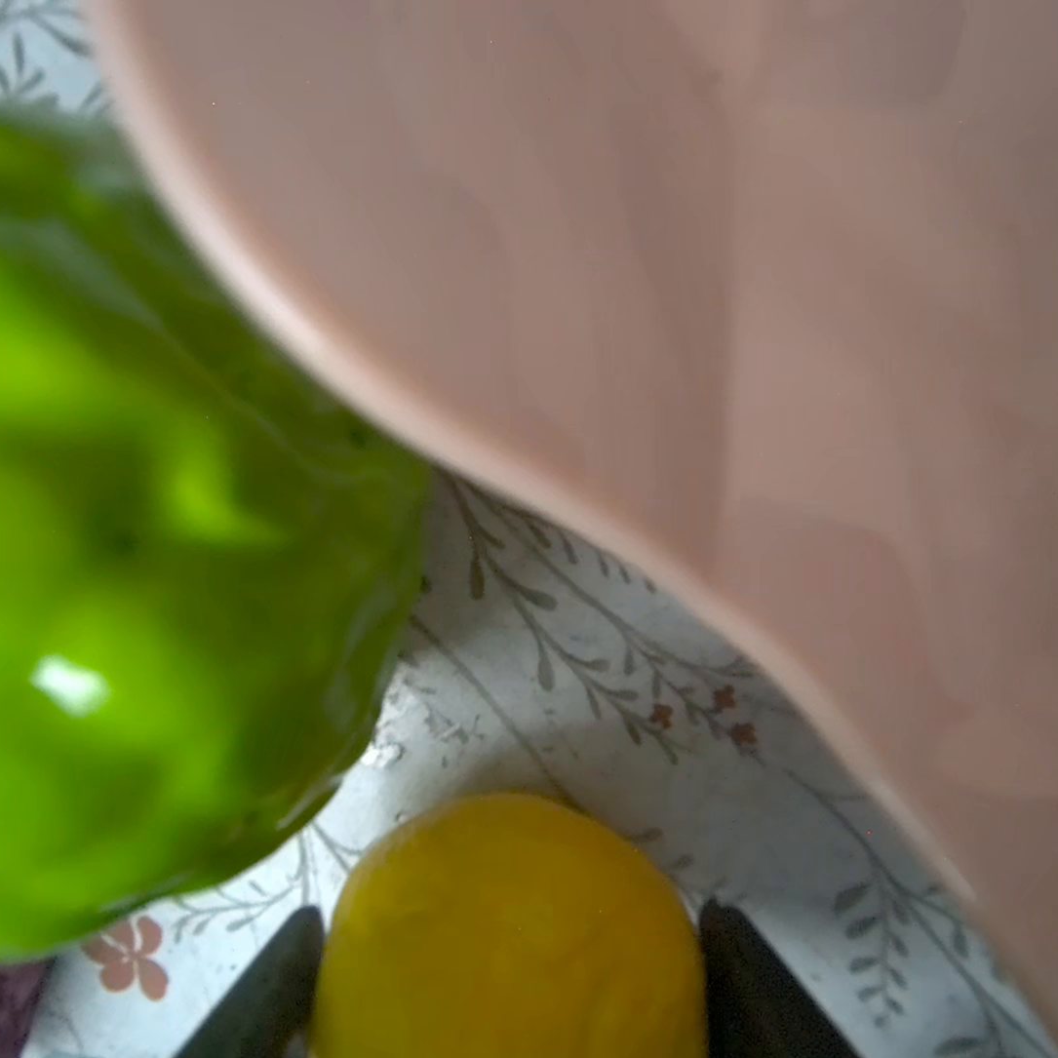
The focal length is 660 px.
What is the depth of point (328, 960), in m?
0.081
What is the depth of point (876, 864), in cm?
10.6
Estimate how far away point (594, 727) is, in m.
0.106
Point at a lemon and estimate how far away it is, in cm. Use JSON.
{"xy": [510, 1026], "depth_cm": 7.0}
